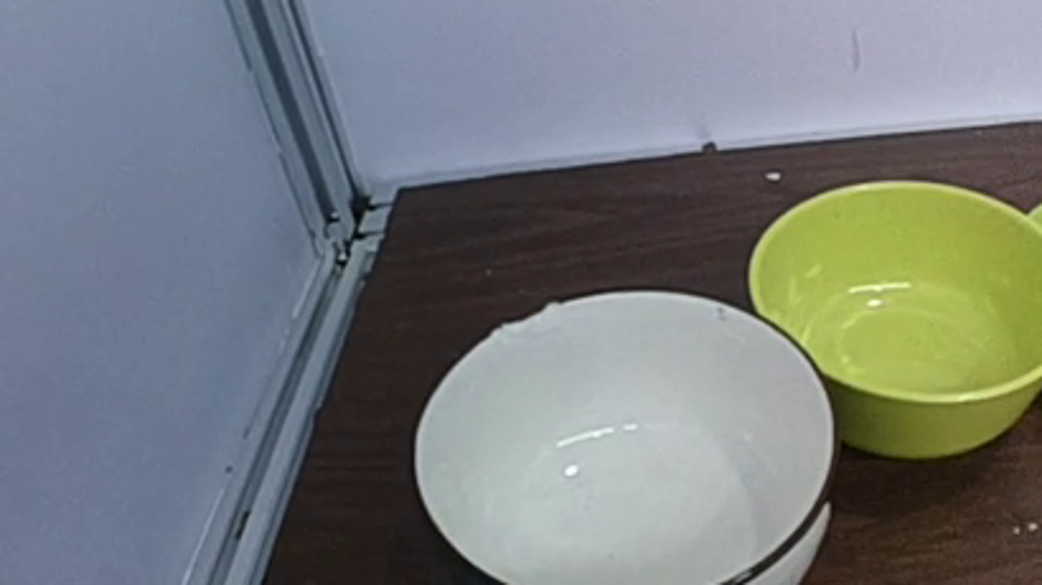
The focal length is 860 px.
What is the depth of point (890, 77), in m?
0.433
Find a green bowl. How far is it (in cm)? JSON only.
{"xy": [918, 309], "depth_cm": 28.8}
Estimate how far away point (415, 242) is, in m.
0.437
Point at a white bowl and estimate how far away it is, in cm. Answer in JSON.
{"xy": [626, 474], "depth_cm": 25.0}
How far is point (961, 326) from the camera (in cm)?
27.6
